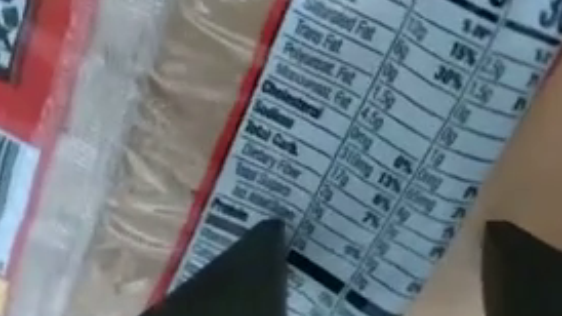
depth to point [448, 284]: 10.8 centimetres
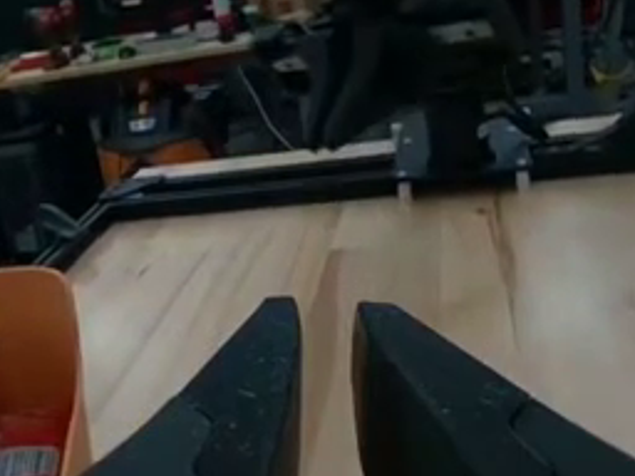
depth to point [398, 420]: 8.4 centimetres
